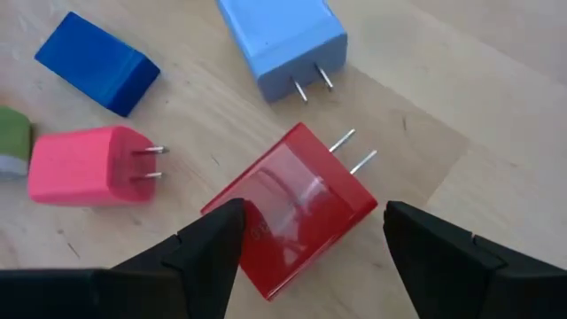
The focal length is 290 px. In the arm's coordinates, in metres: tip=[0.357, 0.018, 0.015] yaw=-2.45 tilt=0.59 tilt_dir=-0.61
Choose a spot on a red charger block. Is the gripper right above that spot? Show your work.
Red charger block: pixel (306, 196)
Spot straight below the gripper: (312, 208)
Offset right in the image ≈ -0.002 m
Offset up in the image ≈ 0.004 m
Image right, in the arm's axes = (cos(yaw), sin(yaw)) = (cos(-2.45), sin(-2.45)) = (-0.770, -0.638)
Image up, in the arm's axes = (-sin(yaw), cos(yaw)) = (0.638, -0.770)
Move = offset right × image right + offset up × image up = -0.002 × (-0.770, -0.638) + 0.004 × (0.638, -0.770) = (0.004, -0.002) m
Goal = tip + move = (0.357, 0.018) + (0.004, -0.002) = (0.361, 0.016) m
Length of the move = √(0.004² + (-0.002)²) = 0.004 m
Lined up (within 0.02 m)? 0.004 < 0.02, so yes
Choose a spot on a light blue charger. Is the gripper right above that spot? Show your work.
Light blue charger: pixel (288, 31)
Spot straight below the gripper: (312, 208)
Offset right in the image ≈ -0.008 m
Offset up in the image ≈ 0.072 m
Image right, in the arm's axes = (cos(yaw), sin(yaw)) = (cos(-2.45), sin(-2.45)) = (-0.770, -0.638)
Image up, in the arm's axes = (-sin(yaw), cos(yaw)) = (0.638, -0.770)
Move = offset right × image right + offset up × image up = -0.008 × (-0.770, -0.638) + 0.072 × (0.638, -0.770) = (0.052, -0.050) m
Goal = tip + move = (0.357, 0.018) + (0.052, -0.050) = (0.409, -0.032) m
Length of the move = √(0.052² + (-0.050)²) = 0.072 m
Lined up (within 0.02 m)? 0.072 ≥ 0.02, so no
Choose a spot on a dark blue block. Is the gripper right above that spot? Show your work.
Dark blue block: pixel (89, 58)
Spot straight below the gripper: (312, 208)
Offset right in the image ≈ -0.109 m
Offset up in the image ≈ 0.074 m
Image right, in the arm's axes = (cos(yaw), sin(yaw)) = (cos(-2.45), sin(-2.45)) = (-0.770, -0.638)
Image up, in the arm's axes = (-sin(yaw), cos(yaw)) = (0.638, -0.770)
Move = offset right × image right + offset up × image up = -0.109 × (-0.770, -0.638) + 0.074 × (0.638, -0.770) = (0.131, 0.013) m
Goal = tip + move = (0.357, 0.018) + (0.131, 0.013) = (0.488, 0.031) m
Length of the move = √(0.131² + 0.013²) = 0.132 m
Lined up (within 0.02 m)? 0.132 ≥ 0.02, so no
